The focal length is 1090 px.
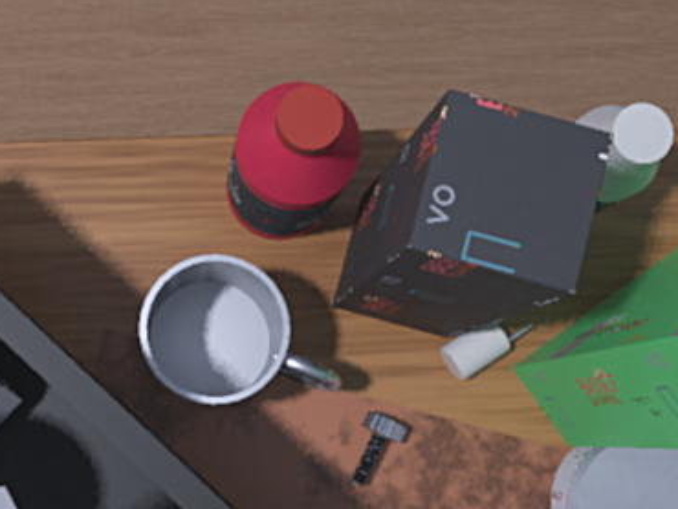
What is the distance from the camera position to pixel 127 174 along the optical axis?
2.101 feet

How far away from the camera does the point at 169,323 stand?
0.624m

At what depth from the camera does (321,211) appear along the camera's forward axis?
1.935 feet

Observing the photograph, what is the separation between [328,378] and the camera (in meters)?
0.569

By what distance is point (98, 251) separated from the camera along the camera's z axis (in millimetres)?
630

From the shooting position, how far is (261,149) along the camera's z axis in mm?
535
